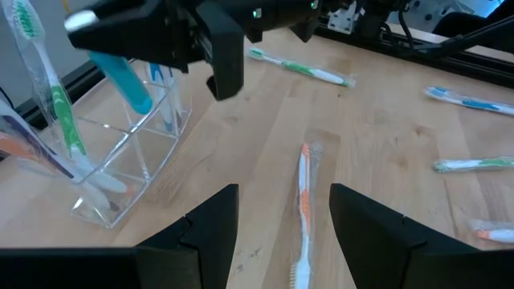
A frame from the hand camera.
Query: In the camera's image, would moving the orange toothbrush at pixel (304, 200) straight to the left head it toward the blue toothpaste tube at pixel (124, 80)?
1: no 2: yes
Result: 2: yes
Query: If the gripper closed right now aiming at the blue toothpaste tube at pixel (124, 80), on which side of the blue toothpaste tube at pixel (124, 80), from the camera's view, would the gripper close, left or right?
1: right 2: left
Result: 1: right
